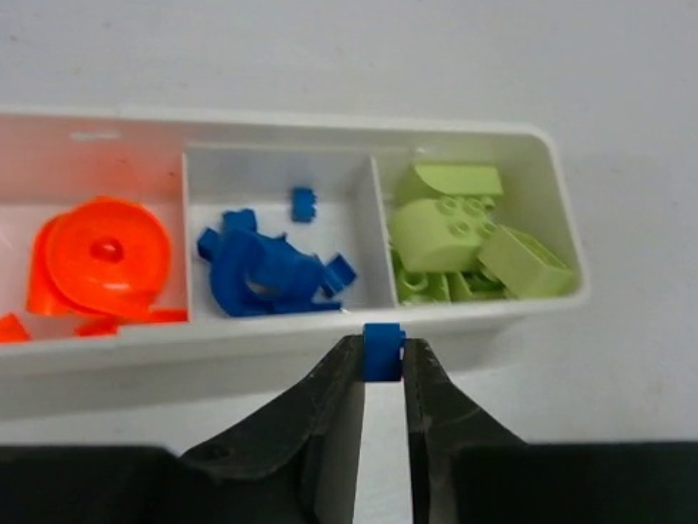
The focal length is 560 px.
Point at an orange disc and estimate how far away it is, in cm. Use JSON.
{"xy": [107, 246], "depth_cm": 23.7}
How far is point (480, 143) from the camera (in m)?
0.28
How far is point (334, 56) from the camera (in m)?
0.34
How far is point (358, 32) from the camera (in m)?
0.35
